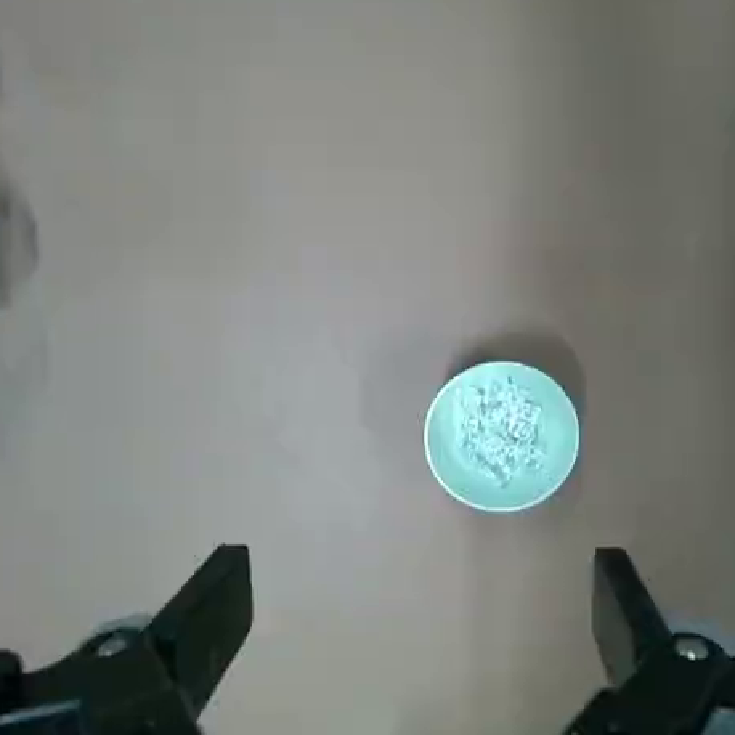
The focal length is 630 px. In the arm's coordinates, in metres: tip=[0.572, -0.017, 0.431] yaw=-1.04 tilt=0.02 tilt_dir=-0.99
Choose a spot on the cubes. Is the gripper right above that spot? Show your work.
Cubes: at (503, 429)
Where the gripper would land: (448, 355)
Gap right in the image ≈ 0.051 m
Gap up in the image ≈ -0.068 m
Image right, in the arm's axes = (cos(yaw), sin(yaw)) = (cos(-1.04), sin(-1.04)) = (0.506, -0.862)
Image up, in the arm's axes = (-sin(yaw), cos(yaw)) = (0.862, 0.506)
Move = gap right × image right + gap up × image up = 0.051 × (0.506, -0.862) + (-0.068) × (0.862, 0.506) = (-0.033, -0.078) m
Target = tip + move = (0.572, -0.017) + (-0.033, -0.078) = (0.539, -0.095) m
Length of the move = √((-0.033)² + (-0.078)²) = 0.085 m
Lined up (within 0.02 m)? 0.085 ≥ 0.02, so no
